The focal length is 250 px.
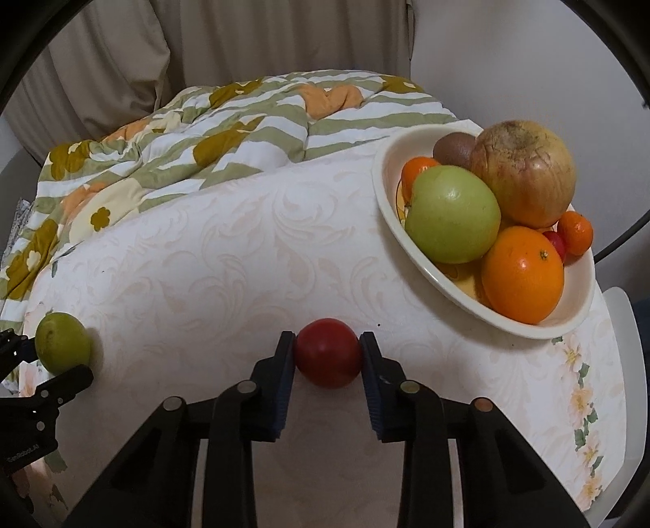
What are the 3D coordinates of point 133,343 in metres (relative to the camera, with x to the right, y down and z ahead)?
(-0.135, 0.047, 0.133)

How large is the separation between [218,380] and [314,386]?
5.5 cm

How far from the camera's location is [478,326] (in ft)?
0.434

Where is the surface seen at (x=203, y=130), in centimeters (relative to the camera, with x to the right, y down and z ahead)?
(-37.3, -45.1, 59.8)

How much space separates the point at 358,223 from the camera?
17.1 cm

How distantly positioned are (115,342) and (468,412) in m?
0.215

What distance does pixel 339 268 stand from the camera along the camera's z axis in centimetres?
15.5

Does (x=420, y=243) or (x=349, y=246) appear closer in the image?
(x=420, y=243)

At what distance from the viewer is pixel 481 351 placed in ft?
0.409

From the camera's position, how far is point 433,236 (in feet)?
0.369

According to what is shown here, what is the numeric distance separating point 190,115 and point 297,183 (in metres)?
0.825

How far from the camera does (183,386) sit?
0.121 meters

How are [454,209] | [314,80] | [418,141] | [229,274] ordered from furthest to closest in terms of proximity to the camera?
[314,80], [418,141], [229,274], [454,209]

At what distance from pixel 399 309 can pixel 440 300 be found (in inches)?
1.08

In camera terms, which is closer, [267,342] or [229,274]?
[267,342]

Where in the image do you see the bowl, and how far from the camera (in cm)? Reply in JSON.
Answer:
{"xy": [438, 280], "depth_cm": 11.0}

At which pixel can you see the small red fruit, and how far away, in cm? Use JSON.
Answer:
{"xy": [328, 352], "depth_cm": 10.2}

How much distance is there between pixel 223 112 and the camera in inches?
24.43

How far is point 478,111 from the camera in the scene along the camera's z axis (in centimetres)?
62.3
